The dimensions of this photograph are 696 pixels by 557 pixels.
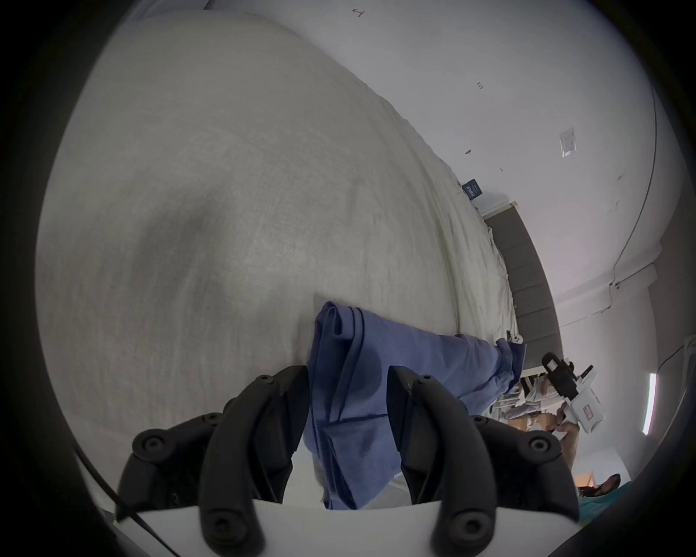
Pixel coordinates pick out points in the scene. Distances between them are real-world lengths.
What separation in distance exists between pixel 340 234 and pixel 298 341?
9.7 centimetres

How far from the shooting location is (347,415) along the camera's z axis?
0.107 metres

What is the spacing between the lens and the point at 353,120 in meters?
0.282

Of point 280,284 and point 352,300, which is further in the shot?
point 352,300

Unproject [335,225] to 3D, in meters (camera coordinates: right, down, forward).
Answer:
(-0.011, -0.046, 0.173)

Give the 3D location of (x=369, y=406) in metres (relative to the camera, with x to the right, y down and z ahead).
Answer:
(0.013, 0.081, 0.114)

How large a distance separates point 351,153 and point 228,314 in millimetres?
240

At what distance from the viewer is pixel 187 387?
0.069 meters

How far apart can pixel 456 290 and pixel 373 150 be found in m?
0.280

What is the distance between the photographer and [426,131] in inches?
35.11

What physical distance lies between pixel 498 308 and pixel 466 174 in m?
0.939

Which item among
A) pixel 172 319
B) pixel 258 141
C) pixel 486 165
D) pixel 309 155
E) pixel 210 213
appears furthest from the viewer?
pixel 486 165

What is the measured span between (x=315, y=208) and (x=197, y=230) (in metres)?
0.096

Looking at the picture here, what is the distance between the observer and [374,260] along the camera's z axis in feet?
0.644

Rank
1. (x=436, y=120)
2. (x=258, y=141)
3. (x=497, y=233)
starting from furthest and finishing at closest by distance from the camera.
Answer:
(x=497, y=233) → (x=436, y=120) → (x=258, y=141)

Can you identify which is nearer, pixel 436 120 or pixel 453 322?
pixel 453 322

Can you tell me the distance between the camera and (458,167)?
1.074 meters

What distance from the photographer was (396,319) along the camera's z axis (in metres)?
0.193

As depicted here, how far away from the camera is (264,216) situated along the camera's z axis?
5.06 inches

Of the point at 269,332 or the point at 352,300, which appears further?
the point at 352,300

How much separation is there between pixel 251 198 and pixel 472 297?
0.477 metres

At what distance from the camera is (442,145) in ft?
3.120

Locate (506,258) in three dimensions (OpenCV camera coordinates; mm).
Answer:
(1066, -138, 1118)
